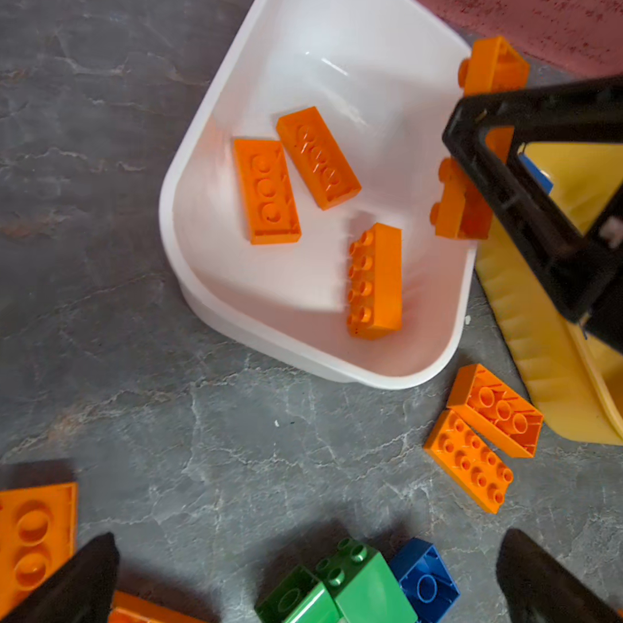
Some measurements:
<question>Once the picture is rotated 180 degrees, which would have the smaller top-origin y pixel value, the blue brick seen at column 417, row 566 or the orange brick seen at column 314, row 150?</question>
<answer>The blue brick.</answer>
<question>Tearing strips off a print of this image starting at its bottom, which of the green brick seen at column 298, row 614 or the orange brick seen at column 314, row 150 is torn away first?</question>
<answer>The green brick.</answer>
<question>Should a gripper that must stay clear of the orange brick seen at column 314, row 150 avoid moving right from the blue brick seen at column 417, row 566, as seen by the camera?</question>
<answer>No.</answer>
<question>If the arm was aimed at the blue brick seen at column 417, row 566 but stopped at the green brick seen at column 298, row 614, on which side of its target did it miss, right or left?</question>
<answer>Left.</answer>
